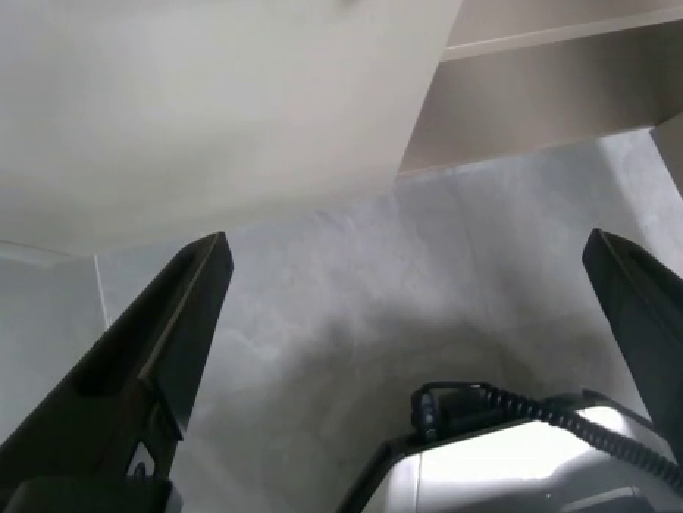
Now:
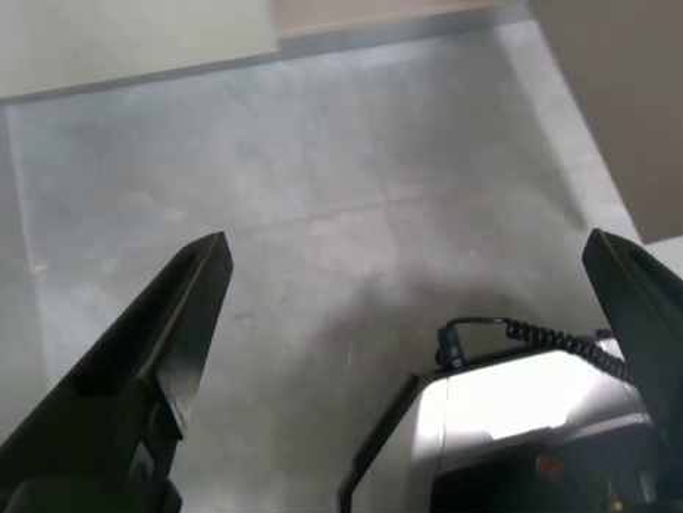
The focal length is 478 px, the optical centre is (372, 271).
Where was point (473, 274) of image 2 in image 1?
hidden
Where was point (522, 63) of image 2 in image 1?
[629, 174]
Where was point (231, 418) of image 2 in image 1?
out of view
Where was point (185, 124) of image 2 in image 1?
[276, 255]
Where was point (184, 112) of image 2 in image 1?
[274, 242]
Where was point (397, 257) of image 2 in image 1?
hidden
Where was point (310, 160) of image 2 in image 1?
[409, 290]
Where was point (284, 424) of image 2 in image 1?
out of view
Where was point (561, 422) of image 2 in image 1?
out of view
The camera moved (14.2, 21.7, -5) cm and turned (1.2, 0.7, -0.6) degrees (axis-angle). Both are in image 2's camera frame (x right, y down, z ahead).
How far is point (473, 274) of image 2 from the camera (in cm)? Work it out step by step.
Same point in image 1: hidden, so can't triangulate
Depth by eye ≈ 76.0 cm
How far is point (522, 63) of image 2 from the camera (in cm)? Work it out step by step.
Same point in image 1: (629, 174)
Lens distortion: small
Corrected for the turn = (629, 174) rotated by (-1.2, -0.7, 0.6) degrees = (621, 188)
Parallax in y = 188 - 63 = 125 px
Pixels from centre = 188 - 271 = -83 px
Depth = (focal length × move down - pixels from centre × move ahead) / parallax = (478 × 21.7 - (-83) × (-5)) / 125 = (10372.6 - 415) / 125 = 9957.6 / 125 = 79.7 cm
